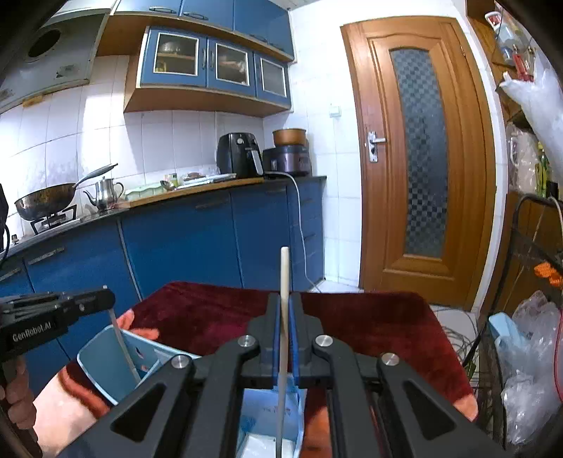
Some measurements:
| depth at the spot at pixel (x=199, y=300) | 39.5 cm |
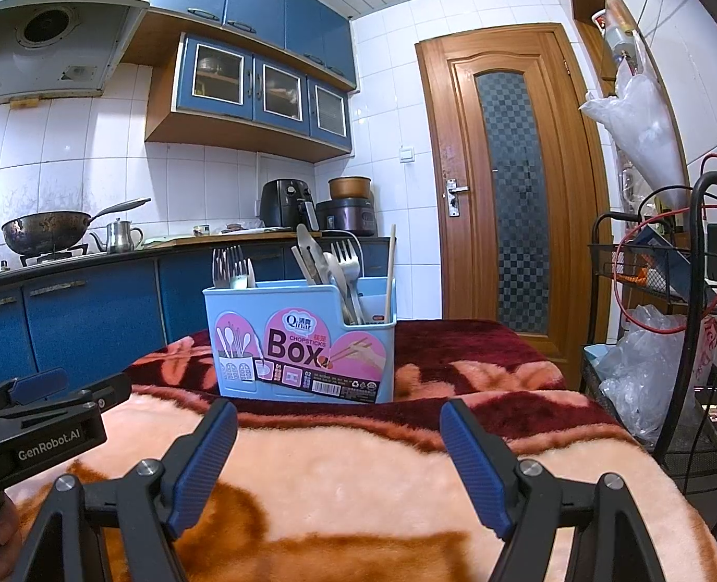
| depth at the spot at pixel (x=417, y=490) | 16.0 cm |
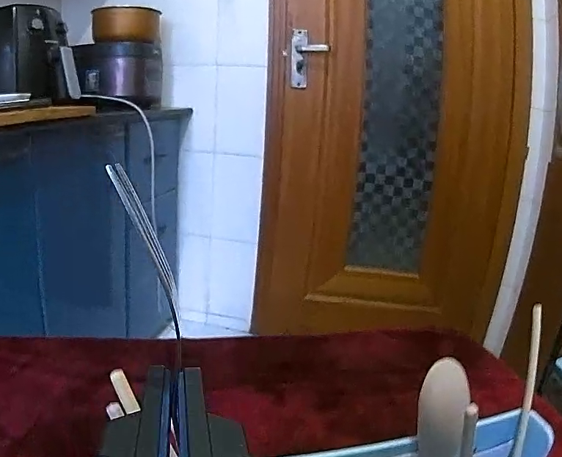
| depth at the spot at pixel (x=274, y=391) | 36.9 cm |
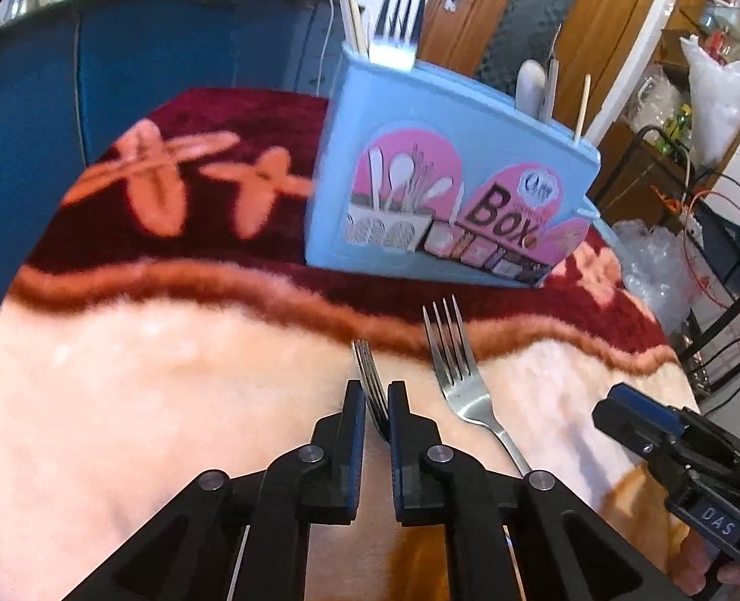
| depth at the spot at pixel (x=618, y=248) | 45.6 cm |
